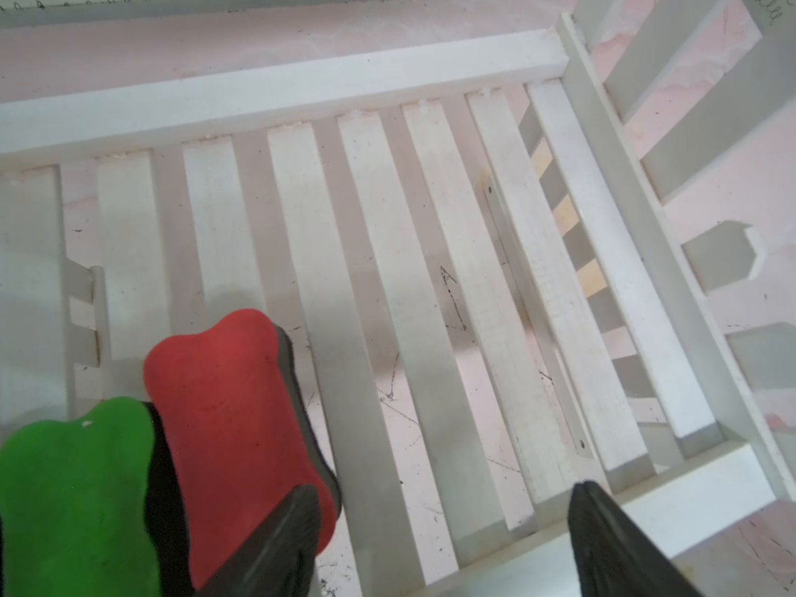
**From the wrist camera, does the red eraser @ x=233, y=432 show up left or right of the gripper?**
left

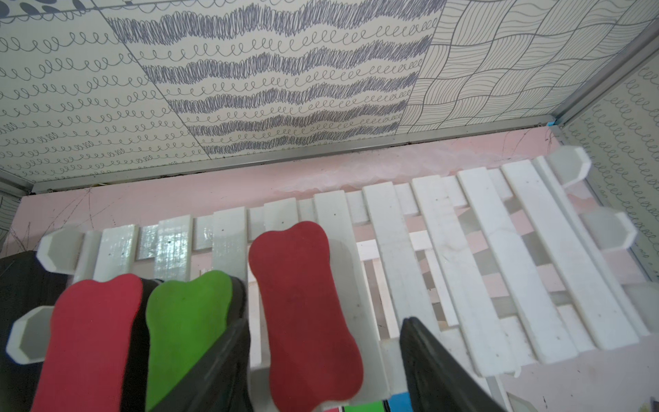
**From the wrist camera, does the brighter red eraser @ x=85, y=346 show up left or right of the gripper?**
left

